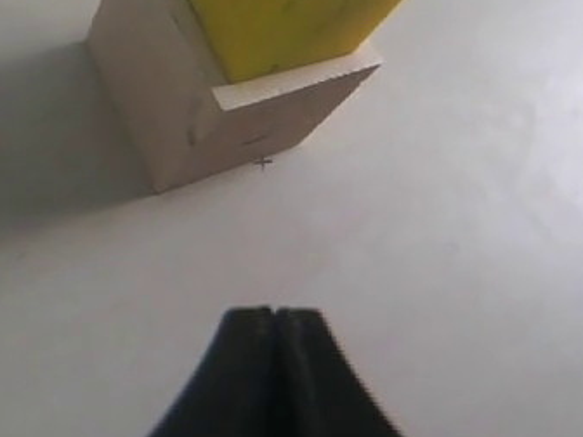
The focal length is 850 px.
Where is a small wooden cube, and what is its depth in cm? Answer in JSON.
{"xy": [196, 123], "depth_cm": 31.9}
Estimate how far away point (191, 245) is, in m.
0.364
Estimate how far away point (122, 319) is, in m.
0.339
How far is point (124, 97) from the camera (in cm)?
36.7
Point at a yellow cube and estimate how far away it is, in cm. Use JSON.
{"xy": [273, 14], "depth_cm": 27.7}
